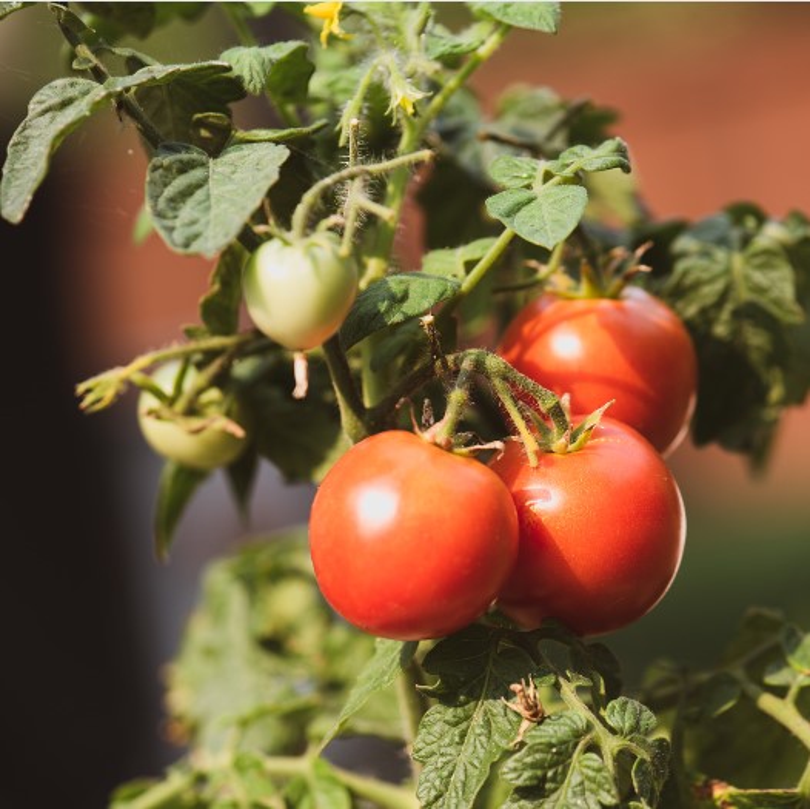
Q1. Which is further off, the unripe green tomato at (301, 290) or the tomato stem at (133, 372)?
A1. the tomato stem

Q2. I need to know: is the point at (495, 33) nearer the camera than the tomato cluster at (516, 509) is?
A2. no

Q3. Straight-line distance, the unripe green tomato at (301, 290) to the tomato cluster at (516, 509)? Round it.
A3. 9cm

Q4. closer to camera: the point at (384, 245) or the point at (468, 120)?
A4. the point at (384, 245)

Q5. Checking: how far is the point at (532, 168) from my camera right now? Round it.
A5. 52cm

